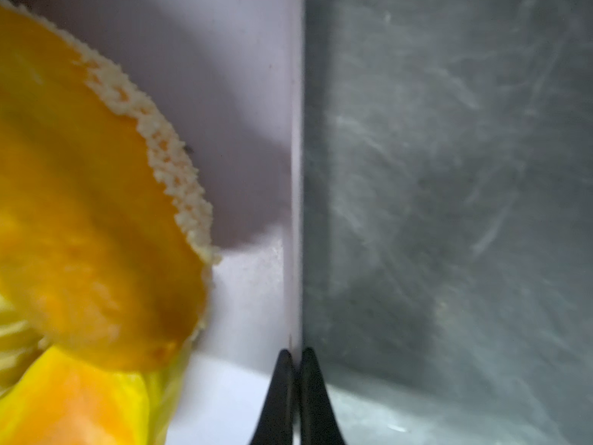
Estimate the camera's range to point [537, 276]. In cm, please. A rough figure will do.
approx. 8 centimetres

Estimate the camera's range to point [553, 15]. In cm, please. A rough figure will do.
approx. 6 centimetres

Estimate the camera's range to point [339, 106]. In cm, please. A rough figure will do.
approx. 8 centimetres

Estimate the camera's range to point [7, 356]. In cm, please. A rough figure will do.
approx. 8 centimetres

Estimate the camera's range to point [377, 381]. In cm, please. A rough figure will do.
approx. 10 centimetres

Estimate the camera's range to point [307, 402]. In cm, please. A rough figure will do.
approx. 7 centimetres

At what distance from the camera does point [48, 408] appear, in cm? A rough figure will do.
approx. 8 centimetres

What distance separates point [307, 402] from point [339, 106], in cm? A rough figure will do.
approx. 8 centimetres

